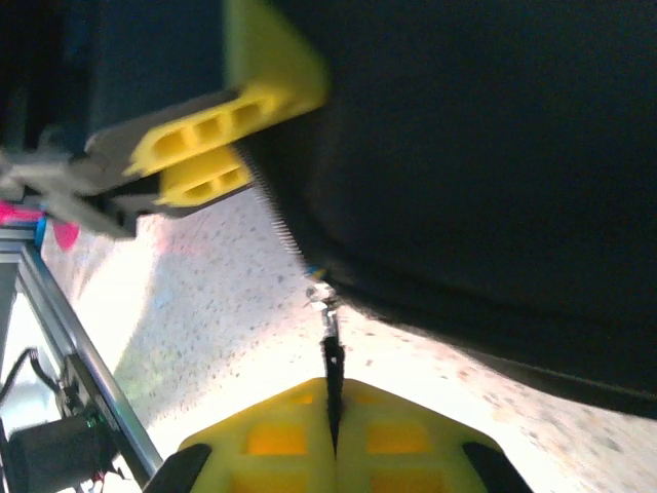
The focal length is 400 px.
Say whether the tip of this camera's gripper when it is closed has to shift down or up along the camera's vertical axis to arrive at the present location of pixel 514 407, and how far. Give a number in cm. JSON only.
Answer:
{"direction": "down", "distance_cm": 2.7}

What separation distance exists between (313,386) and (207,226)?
0.219 m

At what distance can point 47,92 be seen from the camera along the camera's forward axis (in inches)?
4.13

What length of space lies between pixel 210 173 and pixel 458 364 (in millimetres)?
125

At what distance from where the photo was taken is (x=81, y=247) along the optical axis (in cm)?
42.6

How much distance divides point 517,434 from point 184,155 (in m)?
0.157

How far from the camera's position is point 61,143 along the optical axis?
0.097 metres

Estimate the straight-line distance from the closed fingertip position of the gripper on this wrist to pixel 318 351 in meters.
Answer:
0.127

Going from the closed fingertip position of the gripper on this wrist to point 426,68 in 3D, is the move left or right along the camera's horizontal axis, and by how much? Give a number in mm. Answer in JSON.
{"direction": "right", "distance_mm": 30}

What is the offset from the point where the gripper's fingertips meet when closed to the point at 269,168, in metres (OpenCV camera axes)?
(-0.021, -0.061, 0.038)

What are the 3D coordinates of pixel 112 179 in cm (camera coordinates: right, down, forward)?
(-6.0, -2.0, 11.0)

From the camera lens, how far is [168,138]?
11.1cm

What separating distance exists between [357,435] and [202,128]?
89 millimetres

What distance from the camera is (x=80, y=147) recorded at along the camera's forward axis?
9.8 cm

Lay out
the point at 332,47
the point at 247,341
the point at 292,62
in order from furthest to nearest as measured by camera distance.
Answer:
the point at 247,341
the point at 332,47
the point at 292,62

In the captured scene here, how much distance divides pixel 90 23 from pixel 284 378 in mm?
189

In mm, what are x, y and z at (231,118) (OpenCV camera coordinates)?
(-27, -37, 112)

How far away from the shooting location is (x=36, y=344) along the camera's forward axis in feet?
1.675

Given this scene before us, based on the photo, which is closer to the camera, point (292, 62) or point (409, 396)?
point (292, 62)

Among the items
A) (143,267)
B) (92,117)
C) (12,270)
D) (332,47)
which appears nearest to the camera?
(92,117)

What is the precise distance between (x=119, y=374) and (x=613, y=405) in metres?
0.376

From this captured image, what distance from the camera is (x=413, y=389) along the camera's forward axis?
18.3 cm

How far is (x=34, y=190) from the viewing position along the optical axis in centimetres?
11.4

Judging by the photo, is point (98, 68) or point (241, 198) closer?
point (98, 68)

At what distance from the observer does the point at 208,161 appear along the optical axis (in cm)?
13.2

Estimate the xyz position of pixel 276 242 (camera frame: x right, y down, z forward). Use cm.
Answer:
(-3.2, -0.5, 23.9)
